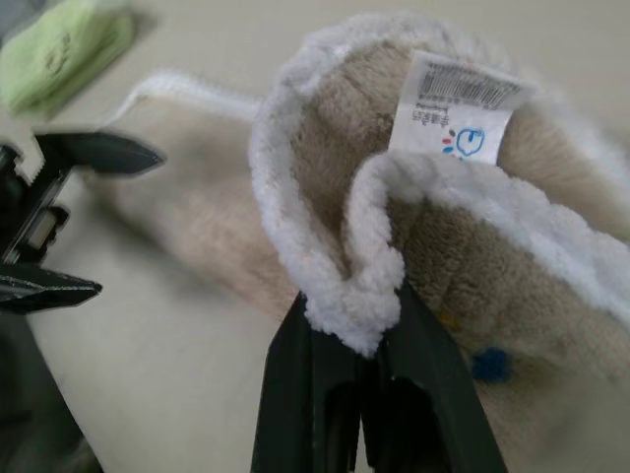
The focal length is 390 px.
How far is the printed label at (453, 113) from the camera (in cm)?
9.8
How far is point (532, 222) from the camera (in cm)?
7.9
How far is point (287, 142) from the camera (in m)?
0.079
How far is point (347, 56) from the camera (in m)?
0.094
